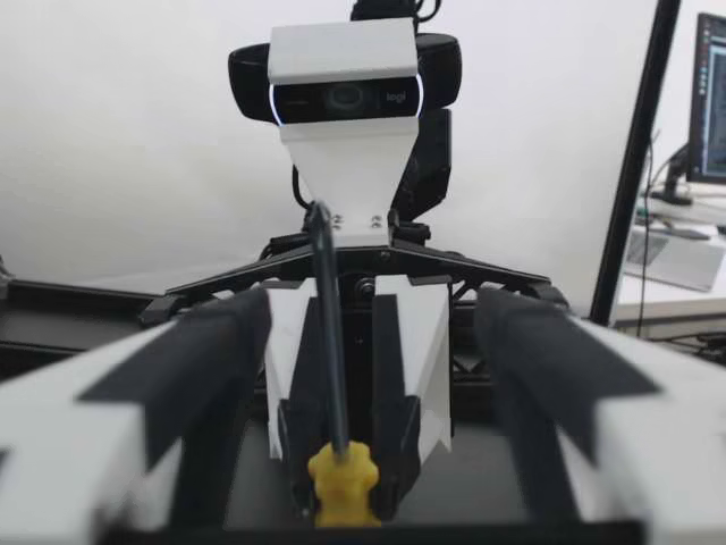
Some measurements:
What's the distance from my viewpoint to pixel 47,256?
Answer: approx. 34.9 in
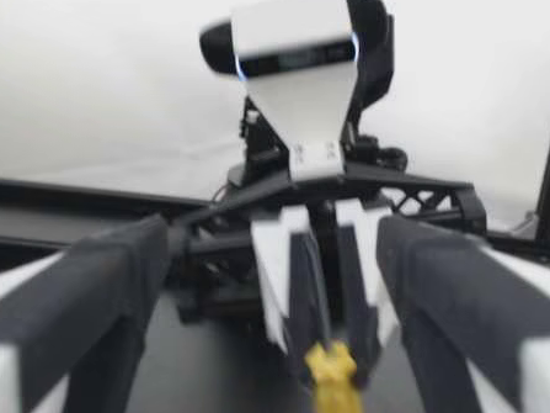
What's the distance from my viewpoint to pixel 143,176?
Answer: approx. 40.1 in
